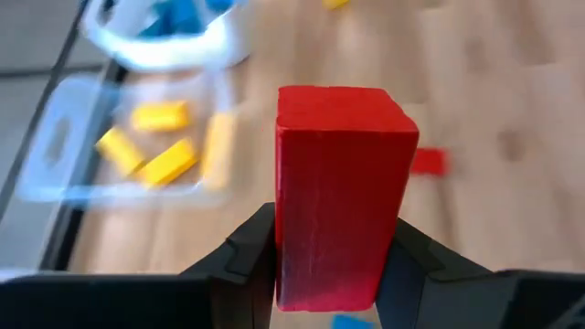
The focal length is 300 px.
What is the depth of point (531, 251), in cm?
26.1
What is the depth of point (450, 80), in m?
0.340
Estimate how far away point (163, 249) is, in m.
0.320
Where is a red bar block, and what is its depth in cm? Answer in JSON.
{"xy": [348, 133], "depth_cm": 6.0}
